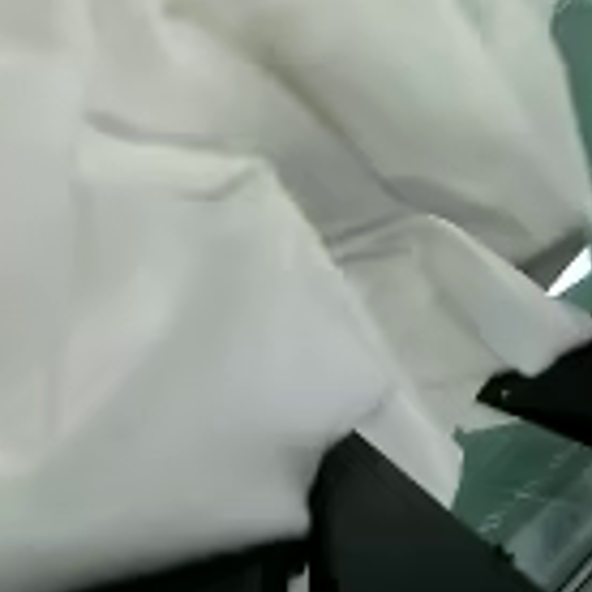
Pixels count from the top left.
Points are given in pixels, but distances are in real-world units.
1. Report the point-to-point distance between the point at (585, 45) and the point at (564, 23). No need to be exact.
23 millimeters.
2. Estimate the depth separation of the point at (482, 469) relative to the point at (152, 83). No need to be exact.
178 millimeters.
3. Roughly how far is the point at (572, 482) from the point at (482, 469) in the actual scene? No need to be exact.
98 millimeters.
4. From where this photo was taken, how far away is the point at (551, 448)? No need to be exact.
518 millimeters.
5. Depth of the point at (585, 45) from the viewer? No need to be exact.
486 millimeters.
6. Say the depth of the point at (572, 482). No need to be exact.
542 millimeters.
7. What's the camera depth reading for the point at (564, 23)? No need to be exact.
469 millimeters.
